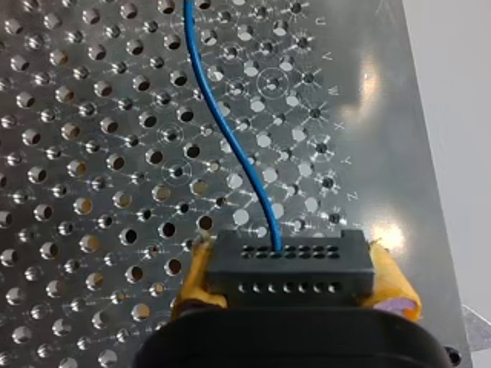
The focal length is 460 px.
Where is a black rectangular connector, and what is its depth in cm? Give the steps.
Location: (315, 275)
Opposite edges: (207, 269), (372, 269)
Size in the image = 372 - 207 = 165 px
Physical size ≈ 3.9 cm
Distance = focal length * physical size / size in the image = 460 * 3.9 / 165 = 10.9 cm
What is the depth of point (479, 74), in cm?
27.6
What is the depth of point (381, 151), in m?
0.261
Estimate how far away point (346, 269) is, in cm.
11.1
